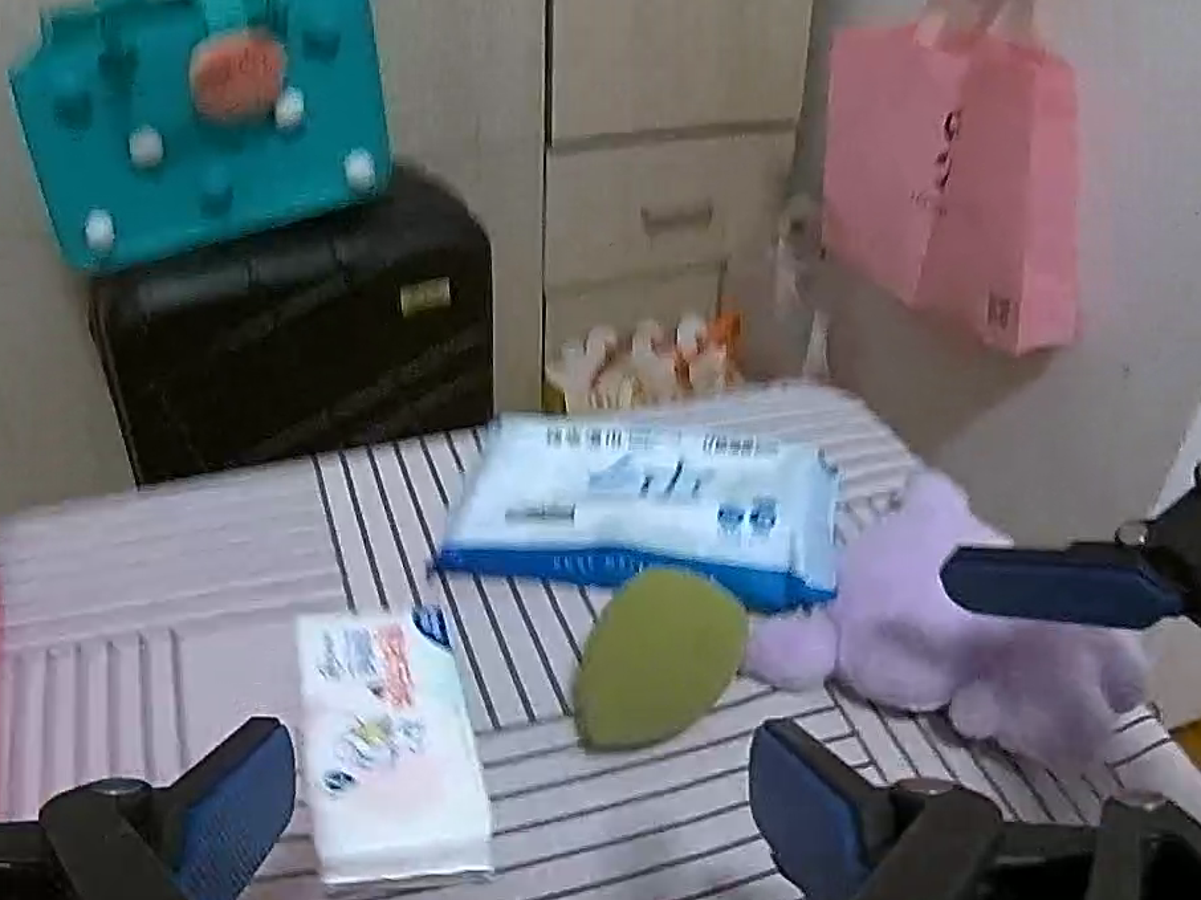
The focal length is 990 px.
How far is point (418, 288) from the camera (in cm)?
84.5
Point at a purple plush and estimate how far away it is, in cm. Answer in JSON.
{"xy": [1046, 689], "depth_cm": 23.6}
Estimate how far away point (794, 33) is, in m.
1.058
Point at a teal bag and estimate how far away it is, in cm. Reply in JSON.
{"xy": [207, 102], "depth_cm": 69.8}
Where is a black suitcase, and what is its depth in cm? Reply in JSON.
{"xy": [340, 330], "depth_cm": 83.3}
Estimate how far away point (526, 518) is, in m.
0.308
